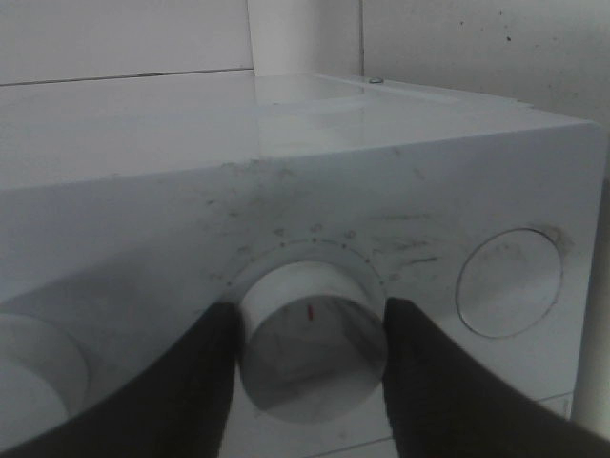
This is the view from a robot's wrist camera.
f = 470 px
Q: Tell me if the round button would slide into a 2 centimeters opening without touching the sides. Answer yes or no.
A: No
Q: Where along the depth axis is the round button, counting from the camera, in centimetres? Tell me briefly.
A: Depth: 14.1 centimeters.
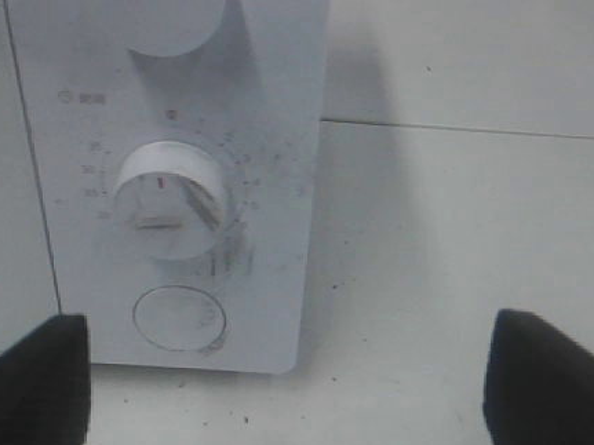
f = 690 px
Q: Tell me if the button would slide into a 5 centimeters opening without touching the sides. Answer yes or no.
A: Yes
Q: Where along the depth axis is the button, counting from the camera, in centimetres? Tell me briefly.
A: Depth: 26.8 centimeters.
